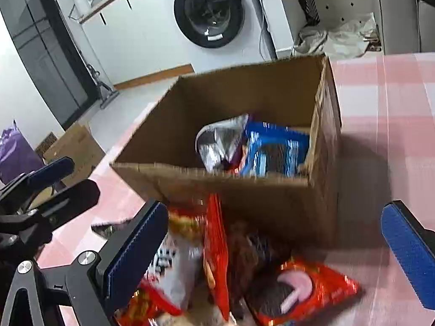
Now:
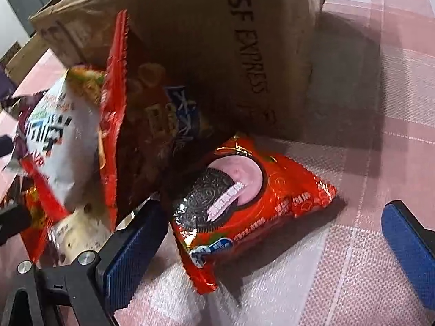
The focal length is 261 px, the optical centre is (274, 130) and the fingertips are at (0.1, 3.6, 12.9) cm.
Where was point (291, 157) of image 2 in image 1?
[329, 264]
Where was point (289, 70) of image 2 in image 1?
[325, 218]
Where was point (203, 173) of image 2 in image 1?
[275, 284]
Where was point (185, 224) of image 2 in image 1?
[268, 315]
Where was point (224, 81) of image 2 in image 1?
[283, 224]
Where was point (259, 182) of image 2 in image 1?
[310, 287]
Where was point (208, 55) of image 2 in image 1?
[271, 216]
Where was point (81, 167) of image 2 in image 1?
[188, 282]
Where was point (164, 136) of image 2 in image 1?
[251, 265]
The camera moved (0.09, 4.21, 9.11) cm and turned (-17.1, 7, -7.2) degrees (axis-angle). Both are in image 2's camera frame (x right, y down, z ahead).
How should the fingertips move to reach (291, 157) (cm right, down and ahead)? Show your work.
Match in image 1: (329, 264)
Lens distortion: too large to triangulate
Depth: about 17.3 cm
Right of the camera = (x - centre x) * depth / focal length = (291 - 274) * 17.3 / 261 = 1.1 cm
Down from the camera = (y - centre y) * depth / focal length = (157 - 130) * 17.3 / 261 = 1.8 cm
Offset = (right, down, depth) - fingertips = (1.1, 1.8, 17.3) - (0.1, 3.6, 12.9) = (1.0, -1.8, 4.4) cm
If I closed now, would that point be between the fingertips? no
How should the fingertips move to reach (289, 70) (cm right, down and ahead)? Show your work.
Match in image 1: (325, 218)
Lens distortion: too large to triangulate
Depth: about 12.6 cm
Right of the camera = (x - centre x) * depth / focal length = (289 - 274) * 12.6 / 261 = 0.7 cm
Down from the camera = (y - centre y) * depth / focal length = (70 - 130) * 12.6 / 261 = -2.9 cm
Offset = (right, down, depth) - fingertips = (0.7, -2.9, 12.6) - (0.1, 3.6, 12.9) = (0.6, -6.5, -0.3) cm
If I closed now, would that point be between the fingertips? no
